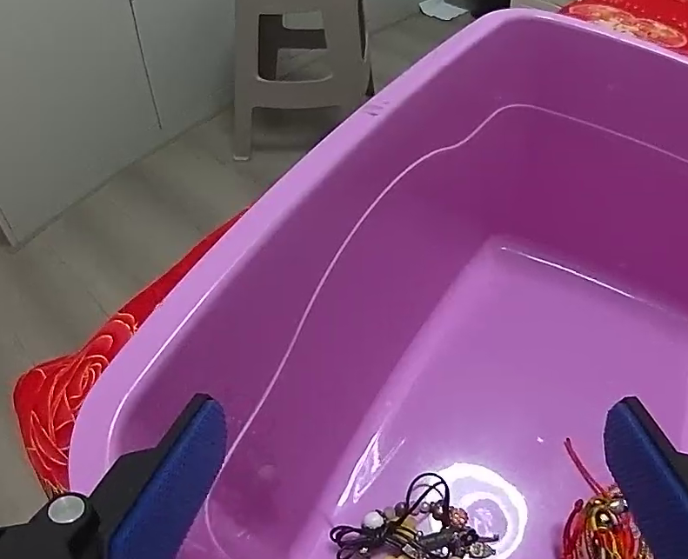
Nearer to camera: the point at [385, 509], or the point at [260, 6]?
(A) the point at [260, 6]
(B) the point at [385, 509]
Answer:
(B)
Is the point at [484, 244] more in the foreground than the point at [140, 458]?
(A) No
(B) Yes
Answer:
(A)
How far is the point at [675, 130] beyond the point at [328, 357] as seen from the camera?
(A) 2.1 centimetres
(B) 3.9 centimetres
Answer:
(B)
